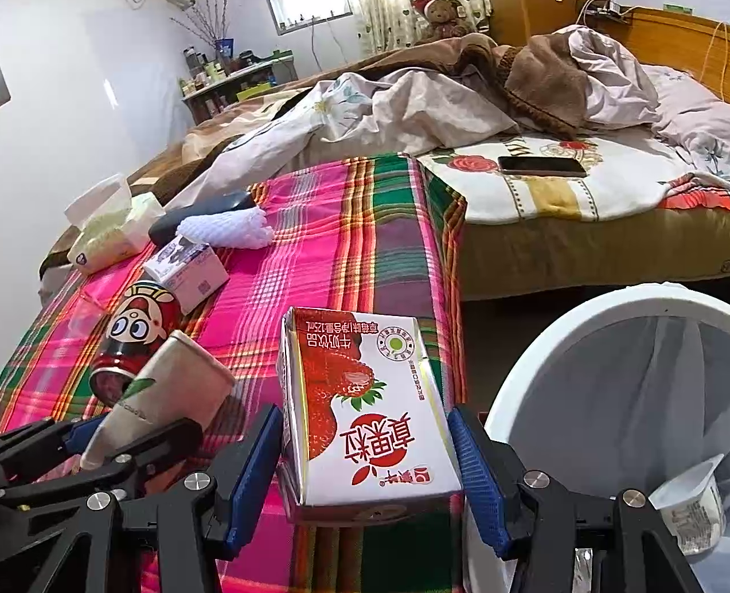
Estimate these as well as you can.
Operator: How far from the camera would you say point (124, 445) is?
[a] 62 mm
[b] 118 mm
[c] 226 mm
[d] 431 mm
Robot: b
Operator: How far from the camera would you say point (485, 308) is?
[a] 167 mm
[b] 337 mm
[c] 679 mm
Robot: c
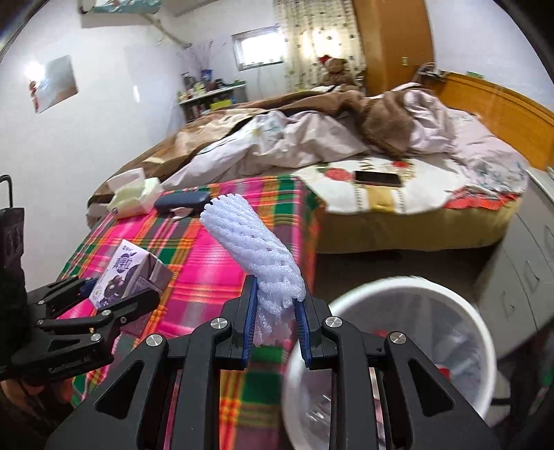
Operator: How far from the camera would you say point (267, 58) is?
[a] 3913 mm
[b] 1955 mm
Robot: b
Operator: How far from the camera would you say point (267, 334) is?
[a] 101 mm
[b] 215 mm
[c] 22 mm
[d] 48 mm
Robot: a
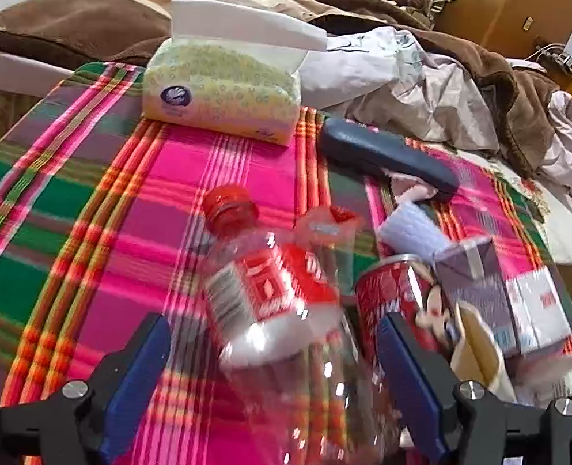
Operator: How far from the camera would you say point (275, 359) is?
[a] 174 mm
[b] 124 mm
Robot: b
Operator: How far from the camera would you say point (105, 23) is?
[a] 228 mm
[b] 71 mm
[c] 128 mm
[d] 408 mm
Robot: d
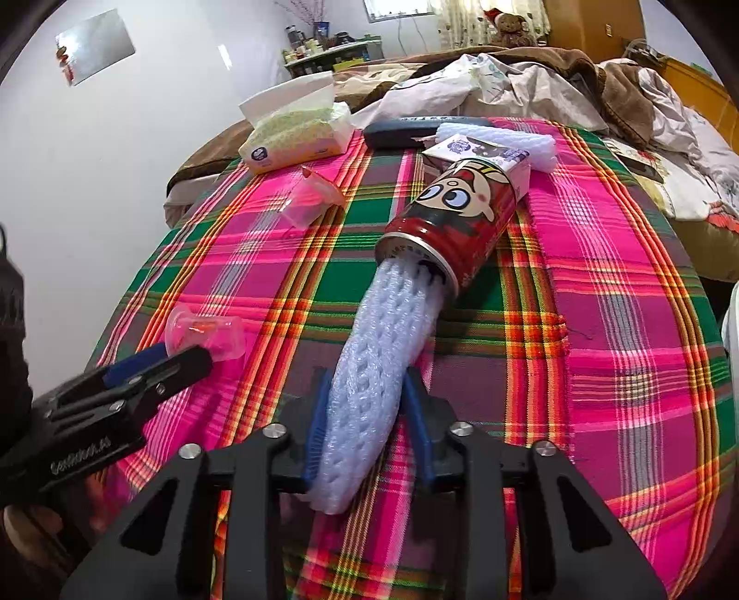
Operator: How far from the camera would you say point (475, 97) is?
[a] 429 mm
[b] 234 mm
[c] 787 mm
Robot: a
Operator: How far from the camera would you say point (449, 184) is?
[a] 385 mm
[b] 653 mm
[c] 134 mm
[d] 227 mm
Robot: c
